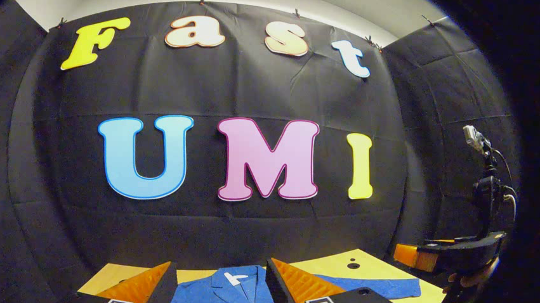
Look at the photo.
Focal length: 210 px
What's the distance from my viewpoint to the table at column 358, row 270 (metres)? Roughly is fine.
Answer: roughly 0.67 metres
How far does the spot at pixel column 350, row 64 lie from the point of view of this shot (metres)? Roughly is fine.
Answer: roughly 0.92 metres
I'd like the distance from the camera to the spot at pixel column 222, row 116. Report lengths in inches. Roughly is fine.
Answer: roughly 27 inches
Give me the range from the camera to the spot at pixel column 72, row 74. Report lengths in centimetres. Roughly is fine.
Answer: roughly 48 centimetres
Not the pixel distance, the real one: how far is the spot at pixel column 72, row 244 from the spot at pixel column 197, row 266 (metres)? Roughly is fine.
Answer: roughly 0.55 metres
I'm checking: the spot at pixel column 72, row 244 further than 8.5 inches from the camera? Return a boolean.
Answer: true
